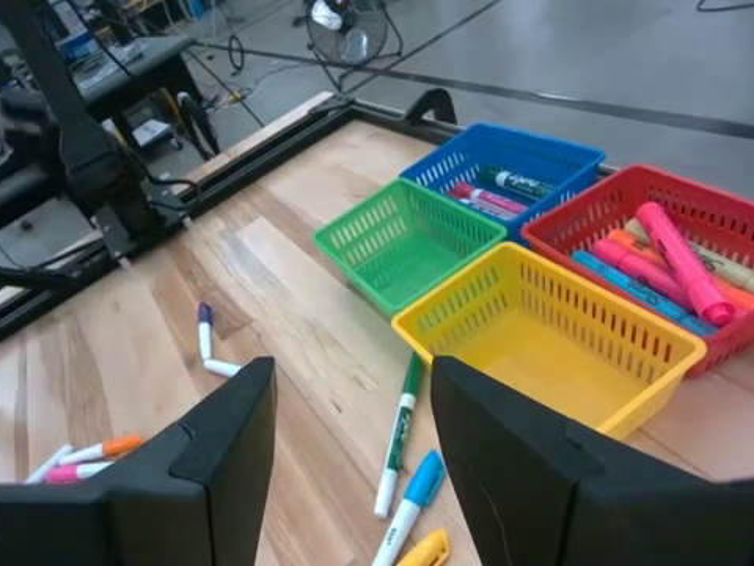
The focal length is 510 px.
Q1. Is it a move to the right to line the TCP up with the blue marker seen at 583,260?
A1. Yes

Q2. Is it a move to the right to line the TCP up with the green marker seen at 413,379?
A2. Yes

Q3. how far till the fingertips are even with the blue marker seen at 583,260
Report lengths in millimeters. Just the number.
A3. 277

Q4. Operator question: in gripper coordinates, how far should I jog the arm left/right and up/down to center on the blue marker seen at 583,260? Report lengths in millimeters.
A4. right by 204 and down by 63

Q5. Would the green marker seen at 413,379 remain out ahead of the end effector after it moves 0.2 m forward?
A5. Yes

